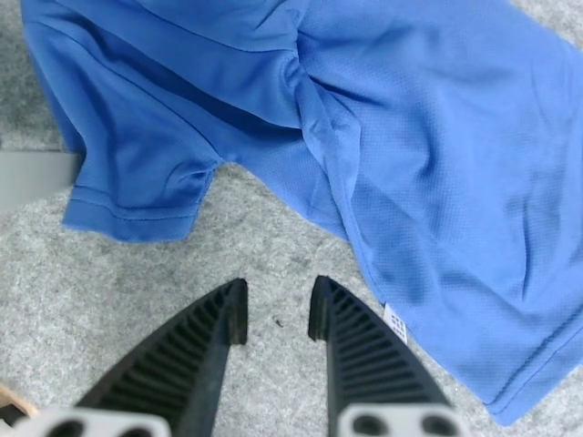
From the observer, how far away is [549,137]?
0.213 meters

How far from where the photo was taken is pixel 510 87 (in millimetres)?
214

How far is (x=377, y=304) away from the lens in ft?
0.703

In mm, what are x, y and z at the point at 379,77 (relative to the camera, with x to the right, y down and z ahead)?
(42, -73, 215)

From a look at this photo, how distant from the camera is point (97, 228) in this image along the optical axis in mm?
209

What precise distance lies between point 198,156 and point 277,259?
67mm

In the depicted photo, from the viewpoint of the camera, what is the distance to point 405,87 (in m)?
0.214

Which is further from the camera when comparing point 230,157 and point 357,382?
point 230,157

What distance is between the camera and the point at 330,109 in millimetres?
213

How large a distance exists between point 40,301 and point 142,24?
154mm

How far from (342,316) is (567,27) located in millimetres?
211

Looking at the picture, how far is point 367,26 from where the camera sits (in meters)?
0.214

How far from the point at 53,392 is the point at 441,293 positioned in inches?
8.22

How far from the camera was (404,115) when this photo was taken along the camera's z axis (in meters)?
0.213

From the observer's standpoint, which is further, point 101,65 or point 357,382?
point 101,65

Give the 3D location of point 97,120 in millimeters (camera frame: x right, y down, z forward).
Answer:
(-100, -49, 207)

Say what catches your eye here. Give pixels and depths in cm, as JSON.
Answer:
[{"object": "short sleeve", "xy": [136, 196], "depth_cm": 21.0}, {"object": "shirt", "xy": [409, 163], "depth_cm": 21.2}]
